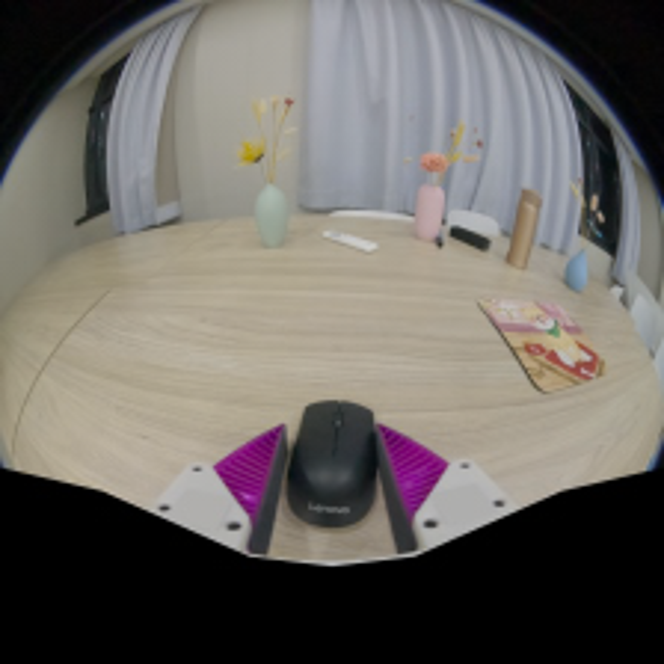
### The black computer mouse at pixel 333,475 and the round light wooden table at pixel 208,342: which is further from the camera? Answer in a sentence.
Of the black computer mouse at pixel 333,475 and the round light wooden table at pixel 208,342, the more remote from the camera is the round light wooden table.

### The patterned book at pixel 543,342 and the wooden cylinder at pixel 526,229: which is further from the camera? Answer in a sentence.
Of the patterned book at pixel 543,342 and the wooden cylinder at pixel 526,229, the more remote from the camera is the wooden cylinder.

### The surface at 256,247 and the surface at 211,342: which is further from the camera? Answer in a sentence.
Of the surface at 256,247 and the surface at 211,342, the more remote from the camera is the surface at 256,247.

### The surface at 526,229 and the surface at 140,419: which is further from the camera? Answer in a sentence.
Of the surface at 526,229 and the surface at 140,419, the more remote from the camera is the surface at 526,229.

